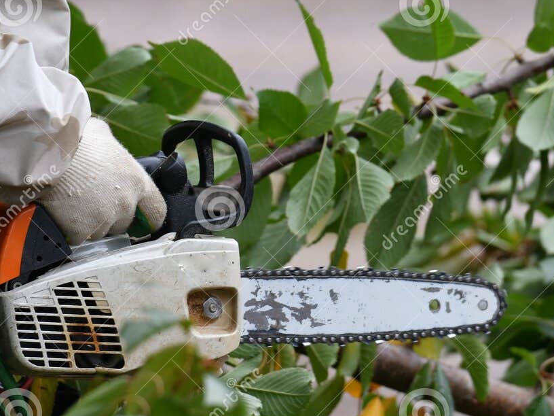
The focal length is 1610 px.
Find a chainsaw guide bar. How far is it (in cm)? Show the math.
Pixel: (364, 305)
Edges: (245, 307), (506, 305)
Apparent size = √((506 − 245)² + (307 − 305)²) = 261 px
Physical size ≈ 26.9 cm
Distance from the camera = focal length × physical size / apparent size = 1610 × 26.9 / 261 = 165.9 cm
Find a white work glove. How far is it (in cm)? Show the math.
Pixel: (102, 189)
Edges: (57, 222), (138, 162)
Apparent size = √((138 − 57)² + (222 − 162)²) = 101 px
Physical size ≈ 9.3 cm
Distance from the camera = focal length × physical size / apparent size = 1610 × 9.3 / 101 = 148.2 cm
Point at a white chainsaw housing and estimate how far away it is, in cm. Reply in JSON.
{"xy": [111, 305], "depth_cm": 144.4}
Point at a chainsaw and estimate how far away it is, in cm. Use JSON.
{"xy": [180, 282], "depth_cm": 146.0}
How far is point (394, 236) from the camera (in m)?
1.828
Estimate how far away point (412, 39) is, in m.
1.833
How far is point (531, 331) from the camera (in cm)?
216.3
